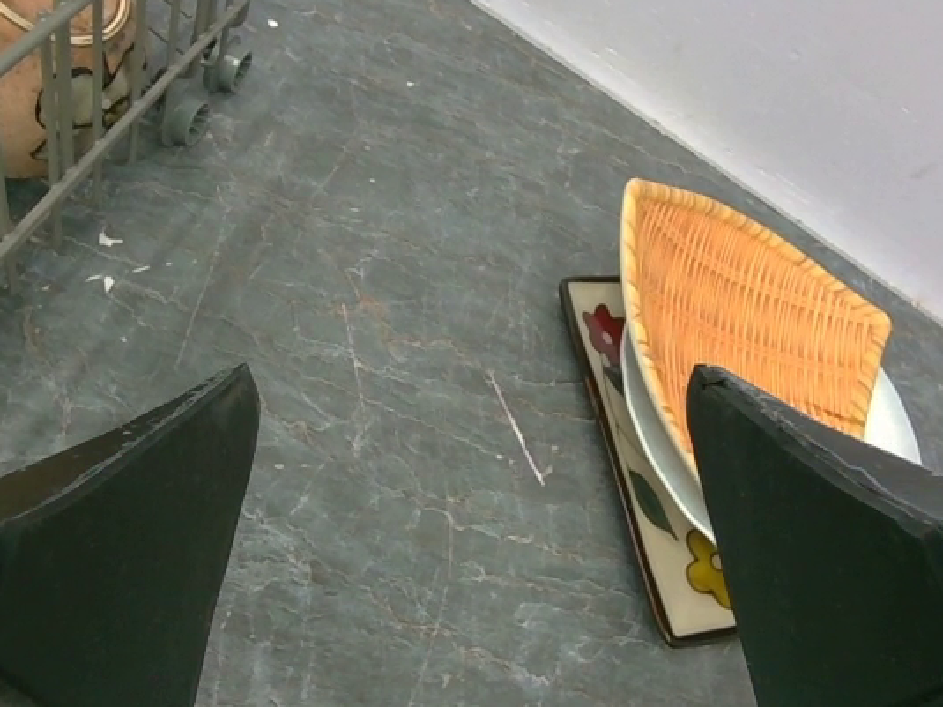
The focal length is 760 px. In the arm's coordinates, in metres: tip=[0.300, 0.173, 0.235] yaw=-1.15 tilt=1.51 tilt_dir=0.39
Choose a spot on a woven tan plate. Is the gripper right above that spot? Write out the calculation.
Woven tan plate: at (739, 307)
Where the gripper would land: (272, 623)
Error right in the picture: about 0.243 m
Error up in the picture: about 0.189 m
Picture right, in the arm's axes = (cos(yaw), sin(yaw)) = (cos(-1.15), sin(-1.15)) = (0.408, -0.913)
Picture up, in the arm's axes = (-sin(yaw), cos(yaw)) = (0.913, 0.408)
Move = error right * picture right + error up * picture up = 0.243 * (0.408, -0.913) + 0.189 * (0.913, 0.408) = (0.272, -0.145) m
Goal = tip + move = (0.300, 0.173) + (0.272, -0.145) = (0.572, 0.028) m
Length of the move = sqrt(0.272^2 + (-0.145)^2) = 0.308 m
Lined up (within 0.02 m)? 0.308 >= 0.02, so no
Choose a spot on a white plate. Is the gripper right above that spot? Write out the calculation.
White plate: at (891, 427)
Where the gripper would land: (272, 623)
Error right in the picture: about 0.345 m
Error up in the picture: about 0.129 m
Picture right, in the arm's axes = (cos(yaw), sin(yaw)) = (cos(-1.15), sin(-1.15)) = (0.408, -0.913)
Picture up, in the arm's axes = (-sin(yaw), cos(yaw)) = (0.913, 0.408)
Move = error right * picture right + error up * picture up = 0.345 * (0.408, -0.913) + 0.129 * (0.913, 0.408) = (0.259, -0.262) m
Goal = tip + move = (0.300, 0.173) + (0.259, -0.262) = (0.559, -0.089) m
Length of the move = sqrt(0.259^2 + (-0.262)^2) = 0.368 m
Lined up (within 0.02 m)? 0.368 >= 0.02, so no
